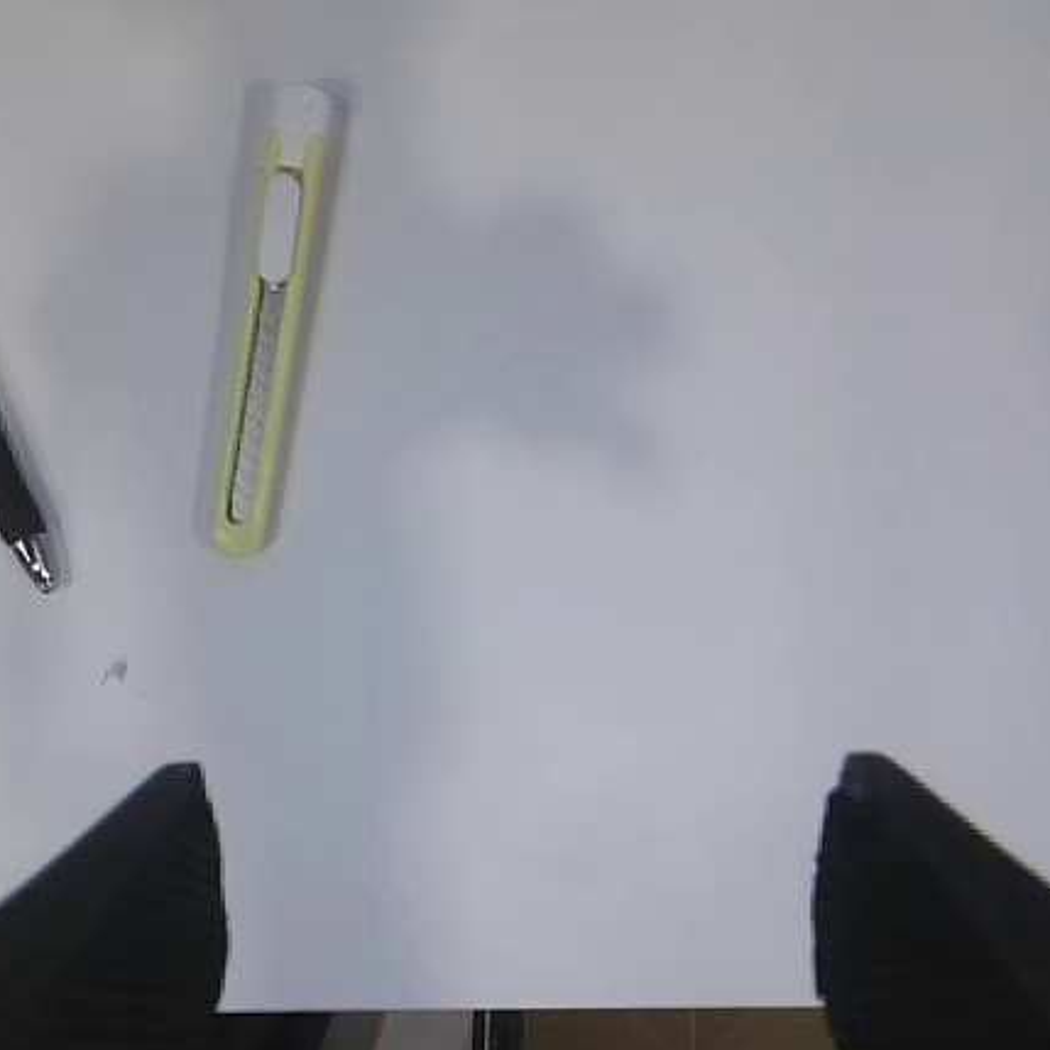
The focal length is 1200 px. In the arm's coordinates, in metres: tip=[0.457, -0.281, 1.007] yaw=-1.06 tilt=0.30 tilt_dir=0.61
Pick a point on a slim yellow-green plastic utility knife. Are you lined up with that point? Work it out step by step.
Slim yellow-green plastic utility knife: at (255, 458)
Going straight down, the gripper lands at: (521, 532)
Offset right in the image ≈ -0.072 m
Offset up in the image ≈ 0.020 m
Image right, in the arm's axes = (cos(yaw), sin(yaw)) = (cos(-1.06), sin(-1.06)) = (0.489, -0.872)
Image up, in the arm's axes = (-sin(yaw), cos(yaw)) = (0.872, 0.489)
Move = offset right × image right + offset up × image up = -0.072 × (0.489, -0.872) + 0.020 × (0.872, 0.489) = (-0.018, 0.073) m
Goal = tip + move = (0.457, -0.281) + (-0.018, 0.073) = (0.439, -0.208) m
Distance to move = √((-0.018)² + 0.073²) = 0.075 m
Lined up (within 0.02 m)? 0.075 ≥ 0.02, so no
